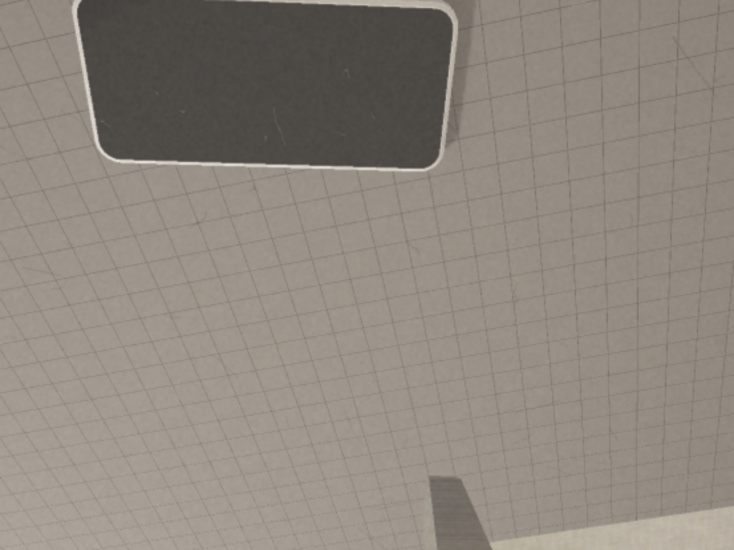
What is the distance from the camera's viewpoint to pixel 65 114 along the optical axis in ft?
0.985

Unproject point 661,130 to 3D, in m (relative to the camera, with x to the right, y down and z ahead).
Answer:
(0.125, -0.061, 0.311)

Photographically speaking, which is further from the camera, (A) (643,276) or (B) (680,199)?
(A) (643,276)

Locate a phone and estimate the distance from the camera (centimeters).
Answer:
[266, 77], 28.6 centimeters

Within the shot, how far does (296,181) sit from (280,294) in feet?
0.201

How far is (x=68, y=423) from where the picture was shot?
398mm

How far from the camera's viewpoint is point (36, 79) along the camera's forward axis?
0.957ft

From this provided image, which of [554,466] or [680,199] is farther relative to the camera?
[554,466]

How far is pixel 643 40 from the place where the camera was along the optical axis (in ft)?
0.951

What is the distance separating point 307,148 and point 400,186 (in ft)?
0.151

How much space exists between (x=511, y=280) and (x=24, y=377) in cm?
25.3

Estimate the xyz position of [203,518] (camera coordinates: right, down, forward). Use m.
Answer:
(-0.099, 0.148, 0.446)

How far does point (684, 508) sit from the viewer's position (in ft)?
1.484

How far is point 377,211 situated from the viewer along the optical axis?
1.081 feet

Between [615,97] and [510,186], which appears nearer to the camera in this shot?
[615,97]

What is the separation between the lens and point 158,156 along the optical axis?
303mm

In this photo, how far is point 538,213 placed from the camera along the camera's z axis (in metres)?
0.332

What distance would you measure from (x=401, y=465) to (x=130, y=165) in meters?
0.226
